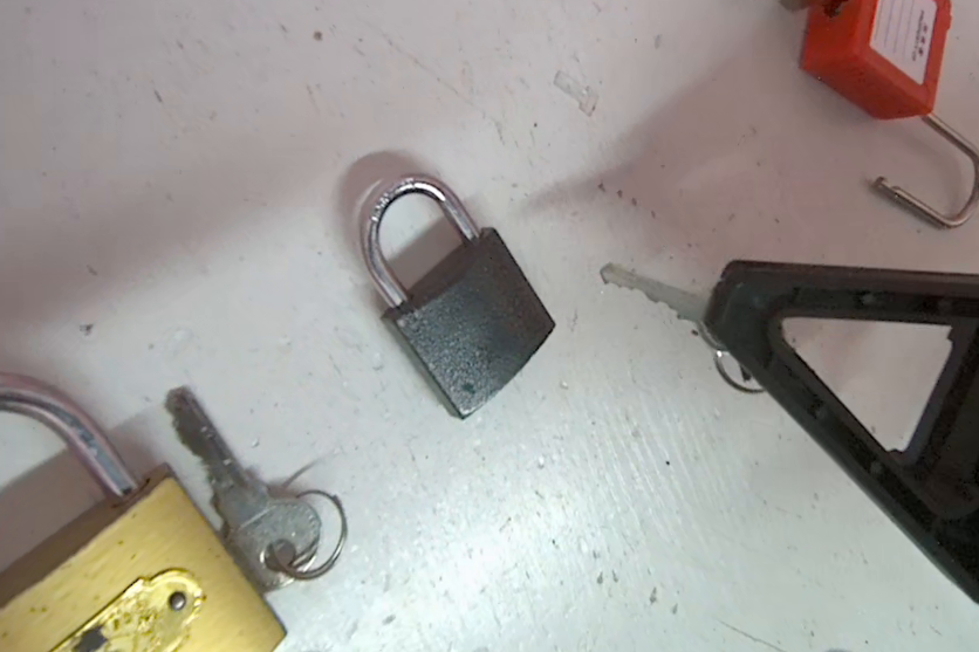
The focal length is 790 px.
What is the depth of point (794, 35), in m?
0.253
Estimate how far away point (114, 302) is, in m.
0.150
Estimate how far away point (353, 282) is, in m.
0.175
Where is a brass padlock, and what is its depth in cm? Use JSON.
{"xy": [117, 631], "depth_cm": 13.6}
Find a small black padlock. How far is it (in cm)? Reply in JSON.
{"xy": [469, 318], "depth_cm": 17.8}
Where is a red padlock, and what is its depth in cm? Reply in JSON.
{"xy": [875, 41], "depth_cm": 24.1}
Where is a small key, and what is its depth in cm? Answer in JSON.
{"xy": [274, 523], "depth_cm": 16.4}
